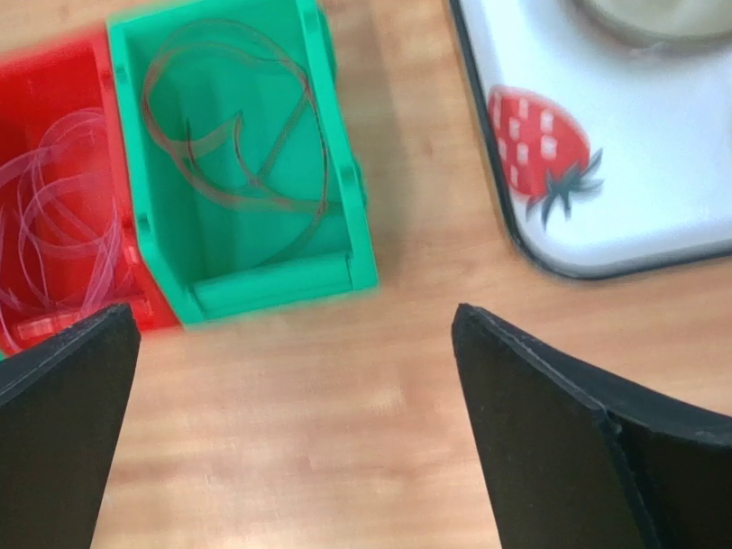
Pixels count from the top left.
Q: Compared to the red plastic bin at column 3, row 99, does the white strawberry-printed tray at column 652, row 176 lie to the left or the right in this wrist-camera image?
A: right
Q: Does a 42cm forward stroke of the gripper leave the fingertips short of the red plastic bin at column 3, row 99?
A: no
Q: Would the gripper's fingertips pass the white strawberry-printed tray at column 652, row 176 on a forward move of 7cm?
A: no
